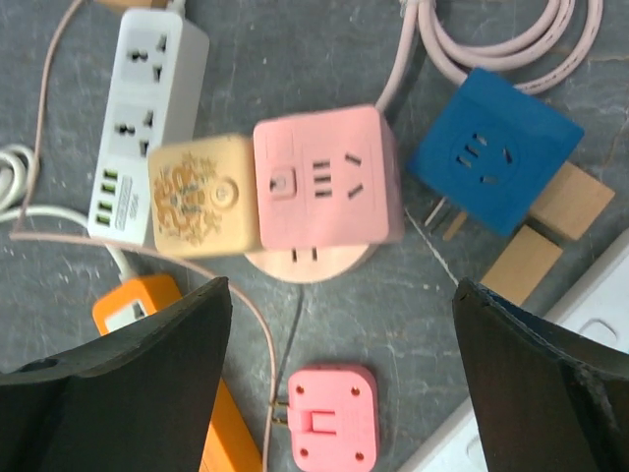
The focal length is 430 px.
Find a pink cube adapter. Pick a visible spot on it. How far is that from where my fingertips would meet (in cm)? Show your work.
Where the fingertips would meet: at (342, 285), depth ≈ 15.0 cm
Pink cube adapter: at (323, 151), depth ≈ 18.5 cm
Ahead = object depth − fingertip depth = 18.5 − 15.0 = 3.5 cm
Right of the fingertips ≈ -0.8 cm
Down from the fingertips ≈ -5.4 cm
Total distance = √(ahead² + right² + down²) = √(3.5² + (-0.8)² + (-5.4)²) = 6.5 cm
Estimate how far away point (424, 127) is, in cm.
26.1
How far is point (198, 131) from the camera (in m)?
0.302
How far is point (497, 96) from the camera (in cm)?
19.4
